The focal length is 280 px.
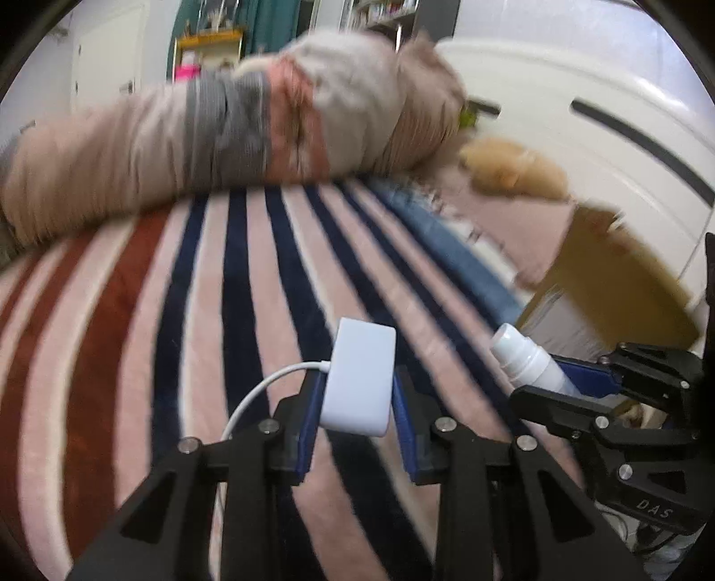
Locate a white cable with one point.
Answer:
(263, 387)

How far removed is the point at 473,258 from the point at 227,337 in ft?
1.152

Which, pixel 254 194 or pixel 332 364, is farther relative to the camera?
pixel 254 194

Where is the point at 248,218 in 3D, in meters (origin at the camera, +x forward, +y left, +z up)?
(0.389, 0.167, 0.130)

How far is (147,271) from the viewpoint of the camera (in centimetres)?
26.7

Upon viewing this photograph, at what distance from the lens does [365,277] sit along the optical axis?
1.042 feet

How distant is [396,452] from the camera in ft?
0.574

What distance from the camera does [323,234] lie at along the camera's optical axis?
1.240 feet

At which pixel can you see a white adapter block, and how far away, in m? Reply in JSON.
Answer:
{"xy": [359, 378], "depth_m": 0.110}

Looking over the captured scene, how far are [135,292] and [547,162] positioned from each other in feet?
2.844

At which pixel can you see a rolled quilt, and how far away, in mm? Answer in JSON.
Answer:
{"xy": [214, 148], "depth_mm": 355}

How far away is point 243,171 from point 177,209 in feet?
0.444

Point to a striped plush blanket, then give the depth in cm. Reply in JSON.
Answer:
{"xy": [201, 313], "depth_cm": 23.8}

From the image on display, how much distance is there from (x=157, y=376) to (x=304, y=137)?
0.451 meters

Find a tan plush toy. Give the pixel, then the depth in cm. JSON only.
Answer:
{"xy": [514, 174], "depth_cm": 40.9}

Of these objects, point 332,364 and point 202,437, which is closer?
point 332,364

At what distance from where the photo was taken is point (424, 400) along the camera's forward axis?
3.76 inches

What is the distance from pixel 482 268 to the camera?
1.210 feet

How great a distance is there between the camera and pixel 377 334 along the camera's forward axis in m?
0.128

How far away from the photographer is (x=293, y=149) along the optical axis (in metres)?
0.441

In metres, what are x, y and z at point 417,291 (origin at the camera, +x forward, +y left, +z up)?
(0.313, -0.072, 0.012)

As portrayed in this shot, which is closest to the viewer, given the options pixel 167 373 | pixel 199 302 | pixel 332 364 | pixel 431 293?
pixel 332 364
